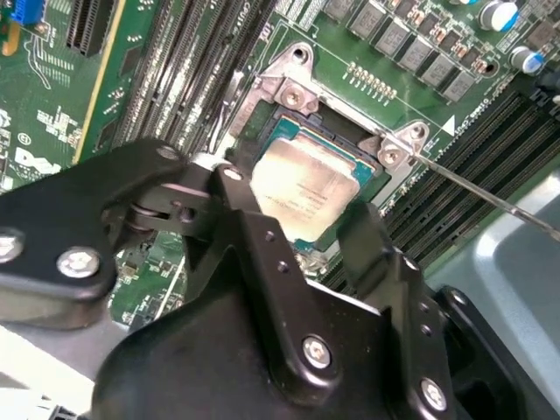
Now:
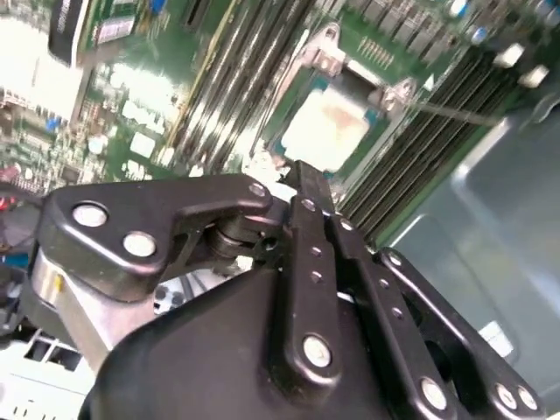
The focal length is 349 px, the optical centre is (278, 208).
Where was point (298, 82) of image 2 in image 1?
[256, 123]
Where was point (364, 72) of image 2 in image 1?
[353, 112]
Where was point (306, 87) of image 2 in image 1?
[268, 131]
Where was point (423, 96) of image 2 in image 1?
[440, 143]
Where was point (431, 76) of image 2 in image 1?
[454, 117]
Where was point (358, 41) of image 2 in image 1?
[343, 65]
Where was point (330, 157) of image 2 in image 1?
[305, 224]
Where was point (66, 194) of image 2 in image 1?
out of view
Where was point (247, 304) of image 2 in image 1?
on the gripper
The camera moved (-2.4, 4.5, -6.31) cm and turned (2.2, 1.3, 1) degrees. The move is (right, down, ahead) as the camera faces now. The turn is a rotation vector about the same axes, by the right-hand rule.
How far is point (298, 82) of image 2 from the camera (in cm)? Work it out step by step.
Same point in image 1: (256, 123)
Lens distortion: small
With the camera's turn undone = (256, 123) rotated by (-2.2, -1.3, -1) degrees = (247, 137)
Disparity in y = 137 - 82 = 55 px
Pixels from centre = 137 - 208 = -71 px
Depth = (focal length * move down - pixels from centre * move ahead) / disparity = (349 * 4.5 - (-71) * (-6.31)) / 55 = (1570.5 - 448.01) / 55 = 1122.49 / 55 = 20.4 cm
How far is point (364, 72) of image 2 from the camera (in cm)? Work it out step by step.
Same point in image 1: (353, 112)
Lens distortion: small
With the camera's turn undone = (353, 112) rotated by (-2.2, -1.3, -1) degrees = (343, 125)
Disparity in y = 125 - 72 = 53 px
Pixels from centre = 125 - 208 = -83 px
Depth = (focal length * move down - pixels from centre * move ahead) / disparity = (349 * 4.5 - (-83) * (-6.31)) / 53 = (1570.5 - 523.73) / 53 = 1046.77 / 53 = 19.8 cm
